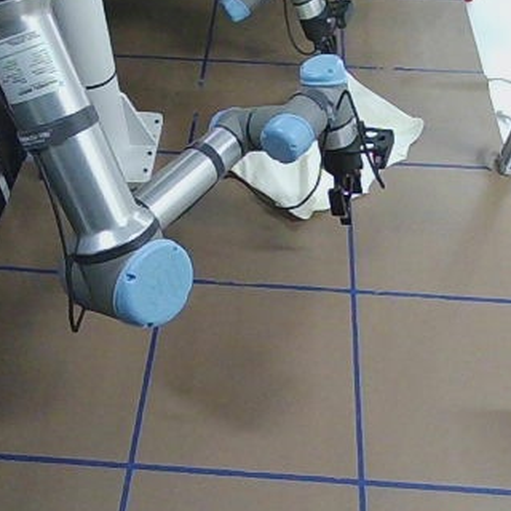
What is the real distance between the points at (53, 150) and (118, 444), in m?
0.57
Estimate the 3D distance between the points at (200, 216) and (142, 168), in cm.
20.2
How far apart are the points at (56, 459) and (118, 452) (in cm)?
10.8
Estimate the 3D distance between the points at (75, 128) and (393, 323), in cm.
76.3
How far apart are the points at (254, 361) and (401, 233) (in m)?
0.47
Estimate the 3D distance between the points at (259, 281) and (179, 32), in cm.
96.7
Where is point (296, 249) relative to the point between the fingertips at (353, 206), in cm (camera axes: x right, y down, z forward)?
-10.9, 8.0, 9.5
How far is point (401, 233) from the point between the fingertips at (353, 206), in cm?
18.3
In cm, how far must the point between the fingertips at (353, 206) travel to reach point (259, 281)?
24.9
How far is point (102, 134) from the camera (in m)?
0.69
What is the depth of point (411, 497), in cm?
99.0
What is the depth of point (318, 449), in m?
1.04
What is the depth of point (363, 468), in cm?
101.7
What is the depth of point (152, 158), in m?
1.45
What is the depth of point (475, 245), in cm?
131.0
